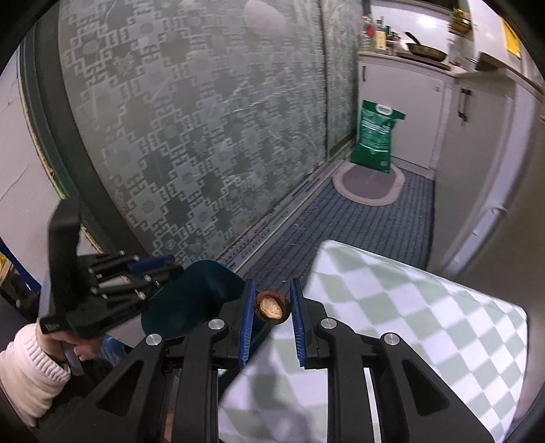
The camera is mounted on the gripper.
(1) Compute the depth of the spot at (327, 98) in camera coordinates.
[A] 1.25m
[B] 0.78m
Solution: B
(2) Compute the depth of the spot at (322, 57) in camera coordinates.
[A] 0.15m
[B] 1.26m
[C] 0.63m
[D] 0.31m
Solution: C
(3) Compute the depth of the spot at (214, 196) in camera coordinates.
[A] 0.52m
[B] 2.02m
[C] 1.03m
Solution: A
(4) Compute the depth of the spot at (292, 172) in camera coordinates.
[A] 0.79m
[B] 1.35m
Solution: A
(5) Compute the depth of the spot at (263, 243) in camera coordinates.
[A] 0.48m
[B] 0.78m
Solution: B
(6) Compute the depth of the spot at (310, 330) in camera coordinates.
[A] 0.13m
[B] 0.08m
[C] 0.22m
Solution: B
